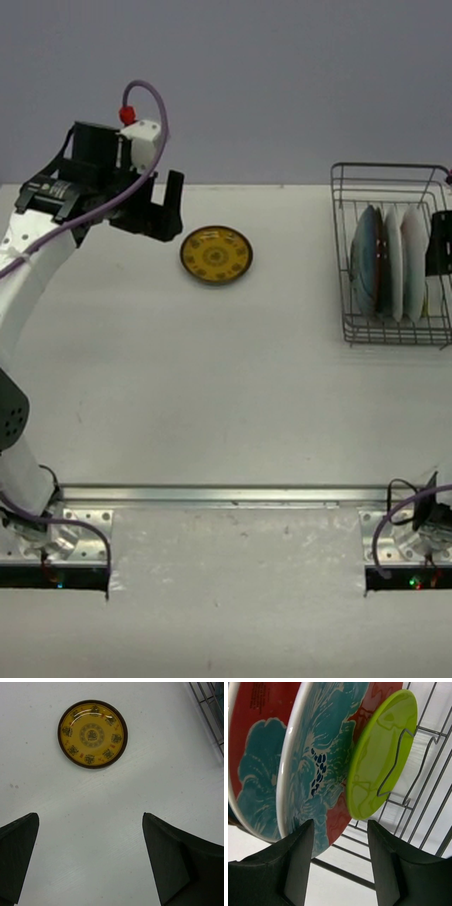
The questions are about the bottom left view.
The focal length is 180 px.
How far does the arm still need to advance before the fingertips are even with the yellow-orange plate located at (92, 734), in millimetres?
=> Approximately 279 millimetres.
